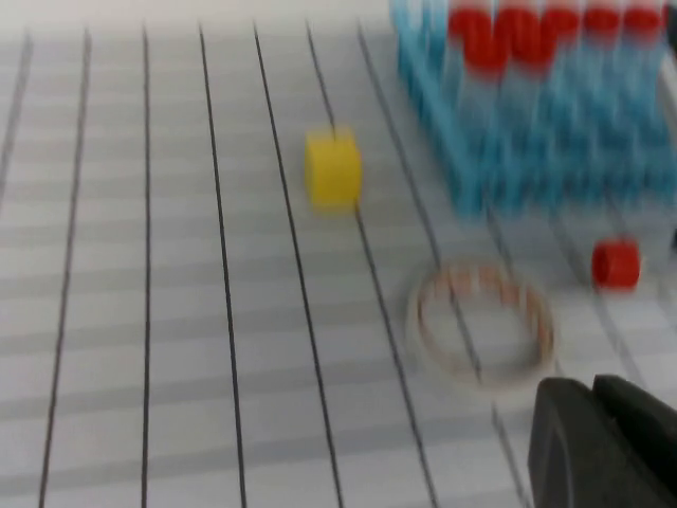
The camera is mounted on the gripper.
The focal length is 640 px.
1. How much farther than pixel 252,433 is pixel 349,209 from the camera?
138 mm.
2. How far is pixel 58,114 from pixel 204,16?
179 mm.
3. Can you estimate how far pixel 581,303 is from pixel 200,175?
305 mm.
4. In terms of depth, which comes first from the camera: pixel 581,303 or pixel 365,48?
Pixel 581,303.
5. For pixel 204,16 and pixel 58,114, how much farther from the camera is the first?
88 mm.
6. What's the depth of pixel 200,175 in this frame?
514 mm.
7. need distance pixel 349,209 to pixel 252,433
204 mm.
